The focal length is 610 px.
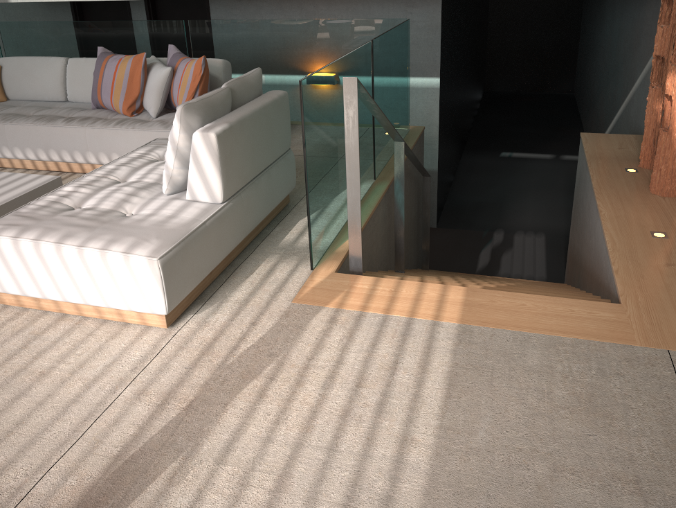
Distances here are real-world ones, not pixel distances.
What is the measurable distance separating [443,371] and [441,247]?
439 cm

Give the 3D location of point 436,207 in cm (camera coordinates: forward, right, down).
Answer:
(704, 114, -54)

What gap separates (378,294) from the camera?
2930mm

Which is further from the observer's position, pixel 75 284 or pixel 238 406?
pixel 75 284

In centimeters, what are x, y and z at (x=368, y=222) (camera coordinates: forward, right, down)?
(379, 19, -19)

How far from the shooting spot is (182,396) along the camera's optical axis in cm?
234

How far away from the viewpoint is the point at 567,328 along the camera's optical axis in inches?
103

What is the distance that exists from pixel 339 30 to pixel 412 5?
4.11 feet

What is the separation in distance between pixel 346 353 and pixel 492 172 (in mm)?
6788

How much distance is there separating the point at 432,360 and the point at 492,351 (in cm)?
26

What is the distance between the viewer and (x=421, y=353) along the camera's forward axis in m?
2.51

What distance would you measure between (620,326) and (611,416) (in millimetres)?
591

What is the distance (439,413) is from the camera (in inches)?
86.7

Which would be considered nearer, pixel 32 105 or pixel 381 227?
pixel 381 227

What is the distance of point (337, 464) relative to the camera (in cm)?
201

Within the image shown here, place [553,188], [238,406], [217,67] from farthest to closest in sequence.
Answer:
[553,188] > [217,67] > [238,406]

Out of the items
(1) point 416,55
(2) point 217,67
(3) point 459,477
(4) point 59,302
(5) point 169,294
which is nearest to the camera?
(3) point 459,477

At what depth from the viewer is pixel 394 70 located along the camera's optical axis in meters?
4.63

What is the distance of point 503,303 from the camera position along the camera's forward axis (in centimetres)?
282

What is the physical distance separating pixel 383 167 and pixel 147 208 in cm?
207

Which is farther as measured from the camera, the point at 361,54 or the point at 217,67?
the point at 217,67

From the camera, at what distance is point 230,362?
251 cm

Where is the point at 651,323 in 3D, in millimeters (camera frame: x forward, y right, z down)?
(2633, 1336, 293)
